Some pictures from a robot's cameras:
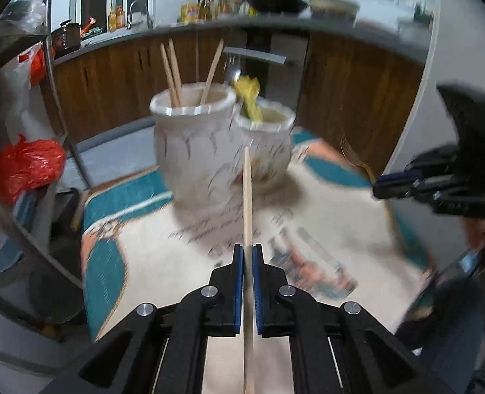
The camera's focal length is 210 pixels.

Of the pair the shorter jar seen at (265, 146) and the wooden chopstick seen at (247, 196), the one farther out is the shorter jar.
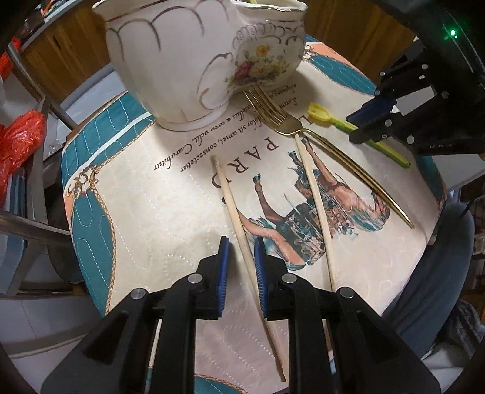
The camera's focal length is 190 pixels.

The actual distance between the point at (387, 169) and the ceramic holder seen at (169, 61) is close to 20.7 cm.
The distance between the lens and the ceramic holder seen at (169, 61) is 7.6 cm.
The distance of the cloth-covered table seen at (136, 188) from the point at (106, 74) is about 154.0 cm.
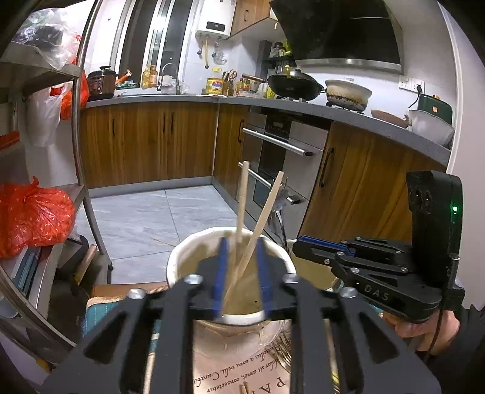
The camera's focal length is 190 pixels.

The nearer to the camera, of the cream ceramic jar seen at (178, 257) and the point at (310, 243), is the cream ceramic jar seen at (178, 257).
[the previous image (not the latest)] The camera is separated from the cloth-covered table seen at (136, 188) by 13.6 cm.
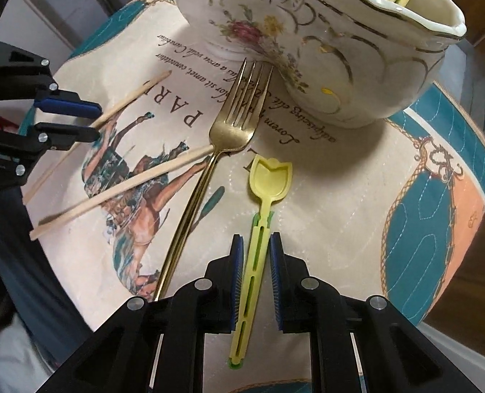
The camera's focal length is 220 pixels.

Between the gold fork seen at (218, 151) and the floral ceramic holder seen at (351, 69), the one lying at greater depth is the gold fork.
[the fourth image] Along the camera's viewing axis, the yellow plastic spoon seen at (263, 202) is 12.7 cm out.
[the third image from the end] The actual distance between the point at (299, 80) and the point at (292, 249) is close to 18.4 cm.
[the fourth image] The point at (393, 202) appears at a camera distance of 12.1 cm.
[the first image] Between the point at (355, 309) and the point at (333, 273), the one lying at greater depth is the point at (333, 273).
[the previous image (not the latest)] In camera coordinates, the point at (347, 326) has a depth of 5.1 cm.
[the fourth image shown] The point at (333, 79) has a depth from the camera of 7.7 cm.
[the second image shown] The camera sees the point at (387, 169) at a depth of 14.6 cm.
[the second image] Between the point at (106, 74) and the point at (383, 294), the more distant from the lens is the point at (106, 74).
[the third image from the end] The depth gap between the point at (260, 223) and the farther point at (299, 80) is 4.7 cm.
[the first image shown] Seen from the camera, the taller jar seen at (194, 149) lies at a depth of 17.4 cm.
